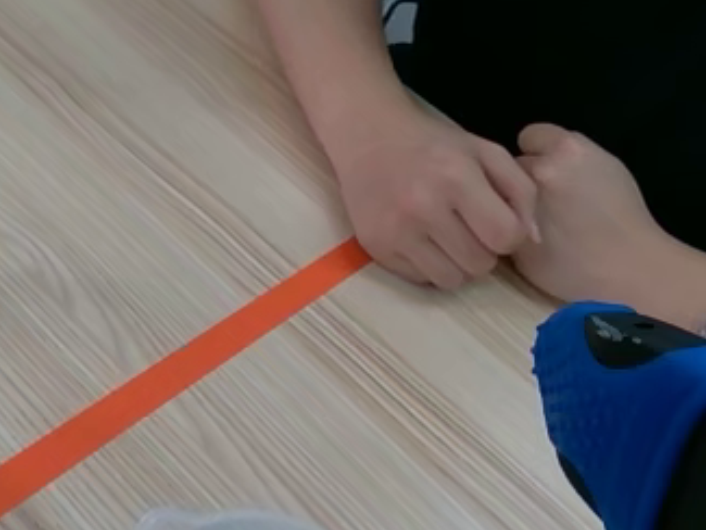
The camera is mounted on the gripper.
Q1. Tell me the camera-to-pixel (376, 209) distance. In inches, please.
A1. About 19.2 inches

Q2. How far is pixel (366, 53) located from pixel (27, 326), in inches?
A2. About 10.8 inches

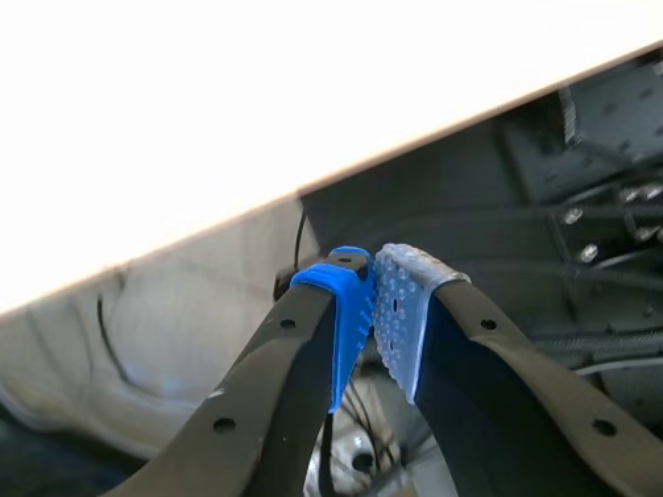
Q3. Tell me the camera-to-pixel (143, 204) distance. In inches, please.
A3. About 6.0 inches

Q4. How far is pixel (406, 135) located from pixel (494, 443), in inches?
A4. About 3.9 inches

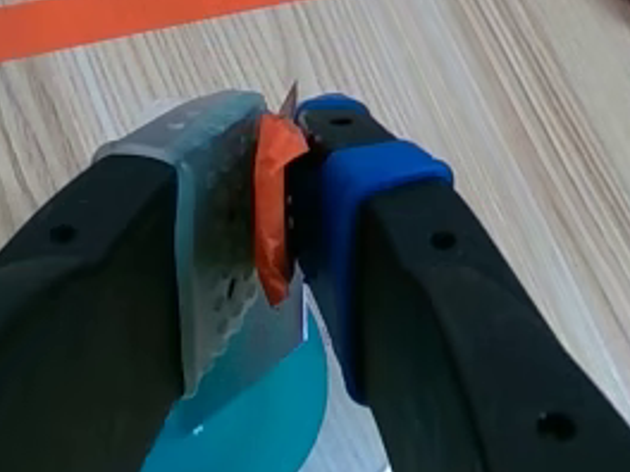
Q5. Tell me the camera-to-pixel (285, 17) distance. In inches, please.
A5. About 13.5 inches

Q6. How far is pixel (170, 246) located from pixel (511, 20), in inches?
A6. About 12.0 inches

